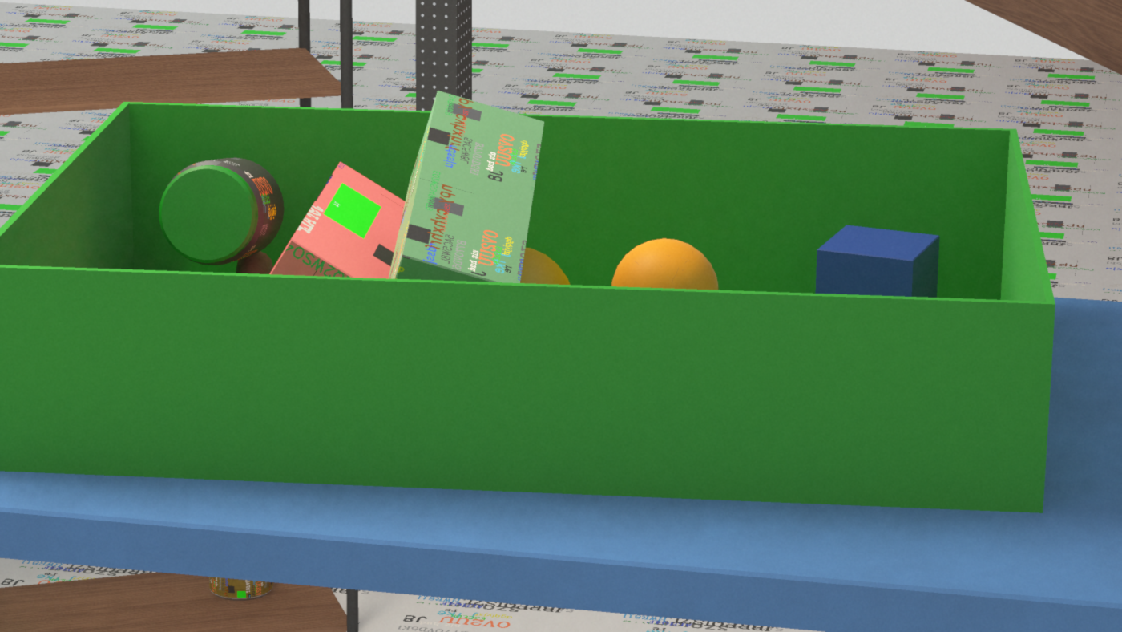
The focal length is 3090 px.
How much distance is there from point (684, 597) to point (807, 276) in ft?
1.65

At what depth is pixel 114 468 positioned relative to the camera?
1.74 meters

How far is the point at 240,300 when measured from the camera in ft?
5.59

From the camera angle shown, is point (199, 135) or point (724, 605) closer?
point (724, 605)

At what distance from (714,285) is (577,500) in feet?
0.93

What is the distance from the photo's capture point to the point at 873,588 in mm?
1599

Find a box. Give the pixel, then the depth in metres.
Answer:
(469, 195), 1.818 metres

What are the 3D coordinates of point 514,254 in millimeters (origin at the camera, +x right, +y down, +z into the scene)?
(-27, -35, 1779)

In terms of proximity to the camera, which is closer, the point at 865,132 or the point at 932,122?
the point at 865,132

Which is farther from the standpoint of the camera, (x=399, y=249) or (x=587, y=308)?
(x=399, y=249)

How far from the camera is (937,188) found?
6.744 ft

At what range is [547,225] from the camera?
2087mm

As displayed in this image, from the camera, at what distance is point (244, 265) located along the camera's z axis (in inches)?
80.72

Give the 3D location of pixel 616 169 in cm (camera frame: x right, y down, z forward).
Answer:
(3.7, -9.8, 207.1)

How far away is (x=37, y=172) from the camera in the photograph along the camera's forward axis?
544.7 cm

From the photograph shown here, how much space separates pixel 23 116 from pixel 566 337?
4.29 meters

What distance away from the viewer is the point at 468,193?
1.82m

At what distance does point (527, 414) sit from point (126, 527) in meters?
0.23
